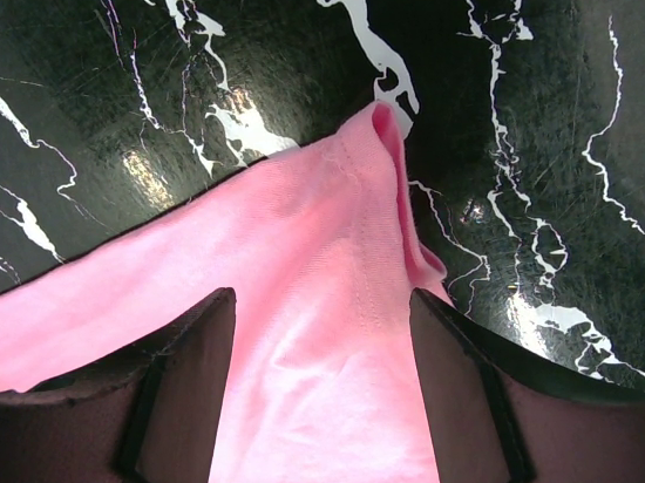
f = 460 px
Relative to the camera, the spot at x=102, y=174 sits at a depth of 191 mm.
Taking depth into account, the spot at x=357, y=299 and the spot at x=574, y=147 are 101 mm apart.
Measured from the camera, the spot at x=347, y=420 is 258 mm away.
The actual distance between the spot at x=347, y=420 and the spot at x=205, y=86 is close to 191 mm.
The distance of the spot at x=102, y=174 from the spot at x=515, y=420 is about 181 mm.
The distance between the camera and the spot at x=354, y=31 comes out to 143 mm.
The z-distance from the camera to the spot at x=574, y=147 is 152 mm.
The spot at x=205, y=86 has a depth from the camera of 162 mm.
